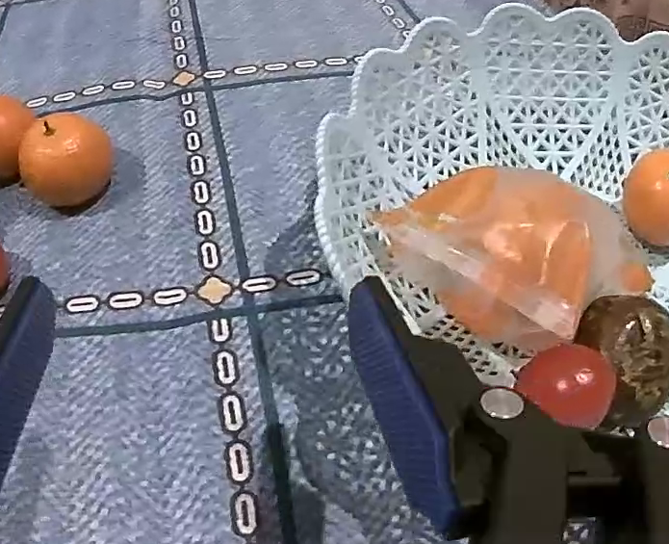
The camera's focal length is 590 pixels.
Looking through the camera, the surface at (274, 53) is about 30 cm away.
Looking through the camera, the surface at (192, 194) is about 23 cm away.
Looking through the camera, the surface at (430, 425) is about 9 cm away.
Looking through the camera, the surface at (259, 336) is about 20 cm away.
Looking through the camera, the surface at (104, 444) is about 17 cm away.
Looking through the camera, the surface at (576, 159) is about 25 cm away.
